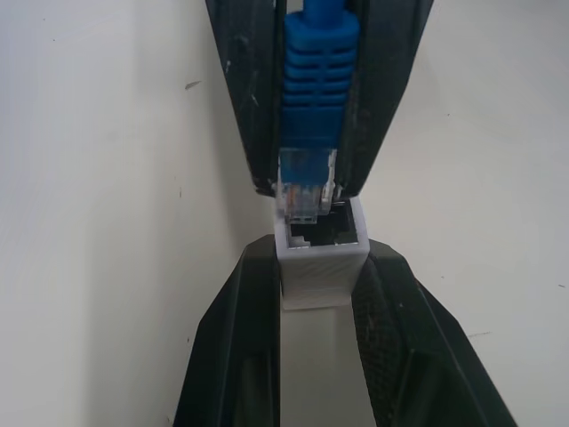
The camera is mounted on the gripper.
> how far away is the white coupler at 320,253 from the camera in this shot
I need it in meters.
~0.075 meters
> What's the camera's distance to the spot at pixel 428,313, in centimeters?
~6.5 centimeters
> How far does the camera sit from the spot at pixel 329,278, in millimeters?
~85 millimeters
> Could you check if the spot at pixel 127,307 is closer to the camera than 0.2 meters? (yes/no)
yes
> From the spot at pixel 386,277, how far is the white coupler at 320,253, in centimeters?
~1.4 centimeters
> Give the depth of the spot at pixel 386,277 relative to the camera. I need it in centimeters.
~7.2 centimeters
